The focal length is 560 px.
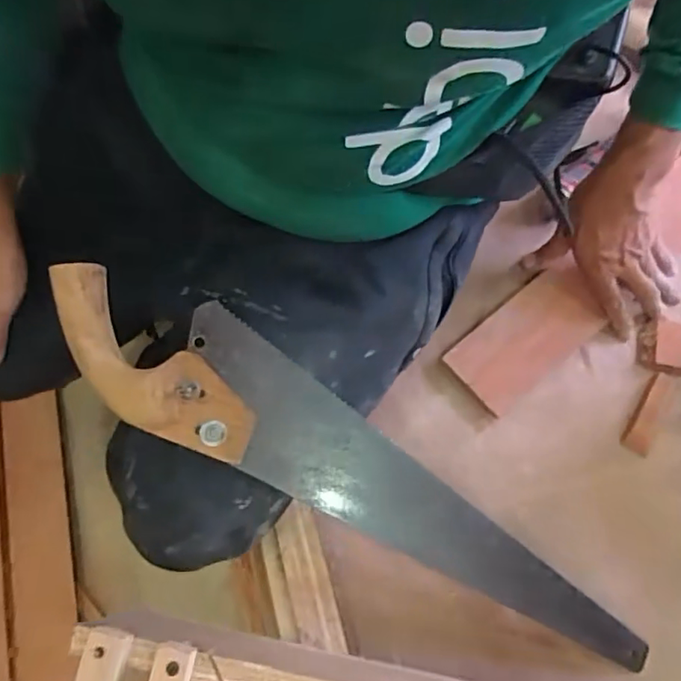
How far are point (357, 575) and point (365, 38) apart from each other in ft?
1.44

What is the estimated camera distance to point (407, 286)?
46.5 cm

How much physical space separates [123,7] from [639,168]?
1.390ft

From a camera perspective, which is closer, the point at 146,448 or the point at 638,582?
the point at 146,448

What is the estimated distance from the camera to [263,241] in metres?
0.47

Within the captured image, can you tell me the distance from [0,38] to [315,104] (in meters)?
0.29

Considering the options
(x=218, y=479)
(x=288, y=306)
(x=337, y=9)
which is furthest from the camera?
(x=288, y=306)

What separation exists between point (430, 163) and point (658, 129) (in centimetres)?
22.4

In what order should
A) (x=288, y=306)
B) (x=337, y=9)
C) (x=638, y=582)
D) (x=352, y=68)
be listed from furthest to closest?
(x=638, y=582), (x=288, y=306), (x=352, y=68), (x=337, y=9)

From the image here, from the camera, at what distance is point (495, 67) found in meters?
0.29

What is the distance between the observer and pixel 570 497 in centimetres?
54.9

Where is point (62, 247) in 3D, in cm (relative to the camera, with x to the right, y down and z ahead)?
(-25.3, -8.4, 51.0)

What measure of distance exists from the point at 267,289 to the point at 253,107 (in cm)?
15.4

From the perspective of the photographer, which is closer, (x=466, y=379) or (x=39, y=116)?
(x=39, y=116)

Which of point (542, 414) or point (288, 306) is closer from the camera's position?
point (288, 306)

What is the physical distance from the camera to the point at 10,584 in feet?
2.54

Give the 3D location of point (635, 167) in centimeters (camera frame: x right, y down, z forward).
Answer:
(25.7, -15.1, 49.9)

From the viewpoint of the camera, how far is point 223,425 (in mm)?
416

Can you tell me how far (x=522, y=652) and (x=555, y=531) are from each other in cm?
11.0

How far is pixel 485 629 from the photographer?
0.51 metres

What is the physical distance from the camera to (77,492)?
85.8 centimetres

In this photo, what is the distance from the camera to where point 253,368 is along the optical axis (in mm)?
429

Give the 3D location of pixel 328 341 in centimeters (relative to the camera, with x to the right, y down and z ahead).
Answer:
(-1.0, 0.1, 45.1)
